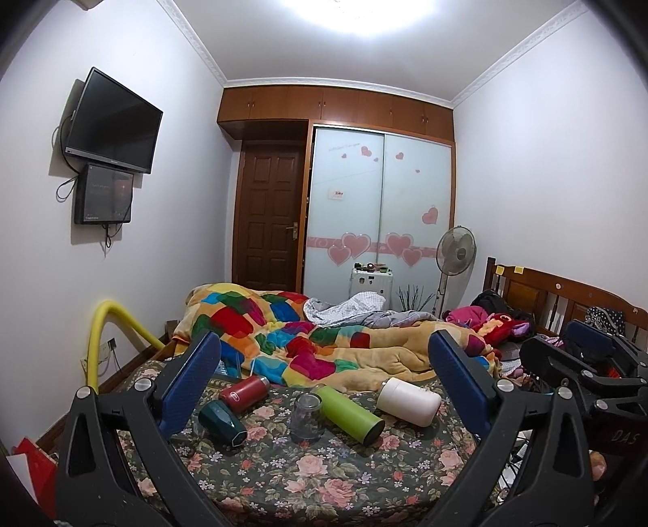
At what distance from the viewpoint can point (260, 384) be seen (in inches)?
20.27

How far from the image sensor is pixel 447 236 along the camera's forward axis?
1.871 meters

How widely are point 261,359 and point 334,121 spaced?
2.265 meters

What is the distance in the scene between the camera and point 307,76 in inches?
81.29

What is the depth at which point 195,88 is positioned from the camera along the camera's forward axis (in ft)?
5.175

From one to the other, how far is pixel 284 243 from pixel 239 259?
63.1 centimetres

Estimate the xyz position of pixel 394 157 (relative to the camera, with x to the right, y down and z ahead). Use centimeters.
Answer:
(70.6, -104.4, 229.5)

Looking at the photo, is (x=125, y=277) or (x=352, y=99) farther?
(x=352, y=99)

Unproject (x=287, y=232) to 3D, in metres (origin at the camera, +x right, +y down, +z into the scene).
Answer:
(-0.451, -0.356, 2.988)

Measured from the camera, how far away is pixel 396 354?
863 mm

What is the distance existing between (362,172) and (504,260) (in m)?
1.533

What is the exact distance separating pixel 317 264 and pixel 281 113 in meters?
1.603

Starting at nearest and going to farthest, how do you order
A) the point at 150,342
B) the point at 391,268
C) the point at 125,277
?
the point at 125,277 < the point at 150,342 < the point at 391,268

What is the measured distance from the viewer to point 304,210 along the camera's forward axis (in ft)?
7.684

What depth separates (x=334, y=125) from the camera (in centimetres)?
222.6

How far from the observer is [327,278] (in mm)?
2448

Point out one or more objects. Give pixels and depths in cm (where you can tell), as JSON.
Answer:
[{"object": "dark green cup", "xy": [223, 422], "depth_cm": 36.6}, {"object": "clear glass cup", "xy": [307, 418]}, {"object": "crumpled patchwork quilt", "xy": [308, 337]}, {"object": "lime green bottle", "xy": [350, 414], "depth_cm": 42.9}, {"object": "white bottle", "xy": [409, 401], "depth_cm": 44.4}, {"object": "red bottle", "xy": [244, 394], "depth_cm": 47.1}]

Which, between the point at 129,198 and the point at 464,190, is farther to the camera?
the point at 464,190
